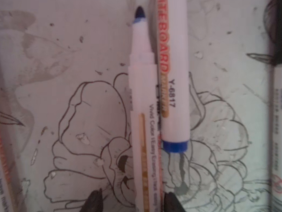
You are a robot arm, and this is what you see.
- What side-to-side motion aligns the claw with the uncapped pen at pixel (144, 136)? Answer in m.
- Roughly 0.006 metres right for the uncapped pen at pixel (144, 136).
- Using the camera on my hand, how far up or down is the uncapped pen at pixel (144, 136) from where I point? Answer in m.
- Around 0.036 metres up, I think.
